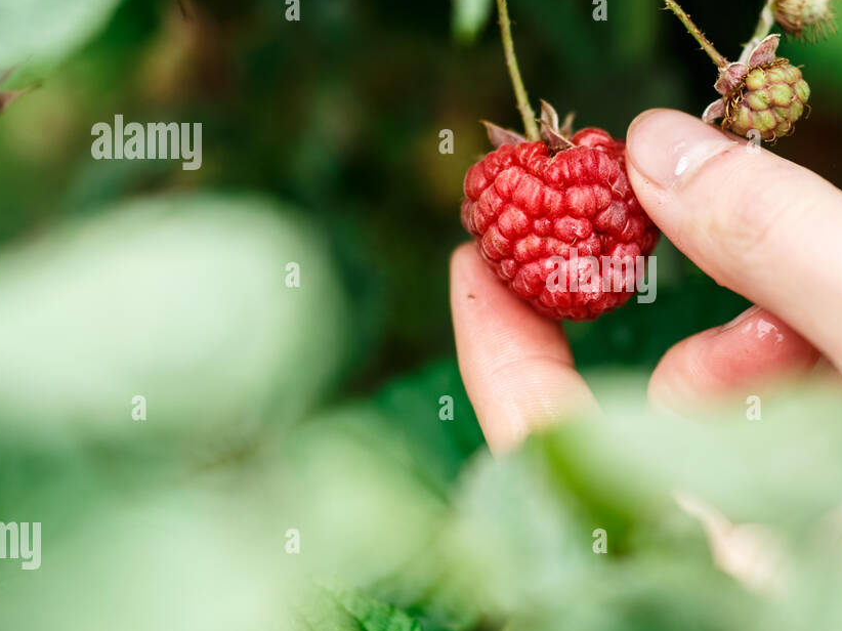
The estimated depth of the unripe green raspberry seen at (760, 94) from the camera is 0.132 m.
Comparing how far the point at (586, 341) and the ripe red raspberry seen at (559, 218) are from the camera, the nearer is the ripe red raspberry seen at (559, 218).
Along the optical axis, the point at (25, 324) lies beyond the point at (3, 41) by 0.025 m.
In this image, the depth of the point at (492, 212) is roughly 0.139 m.
